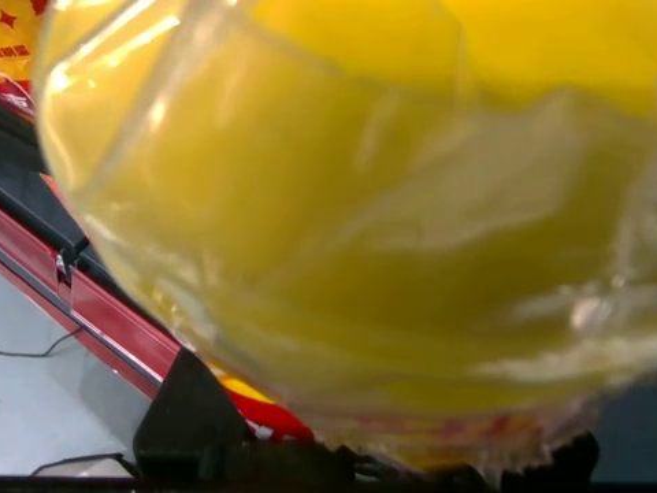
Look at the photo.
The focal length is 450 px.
Judging from the image, how far is the surface at (18, 325) from the surface at (43, 390)? I need it in centimetres.
Answer:
Approximately 19.6cm
Who's farther from the camera here, the surface at (43, 390) or the surface at (58, 215)?
Answer:
The surface at (43, 390)
does the surface at (11, 378) sit further than 200cm away from the lens
Write 1 for yes and 0 for no.
Answer:
0
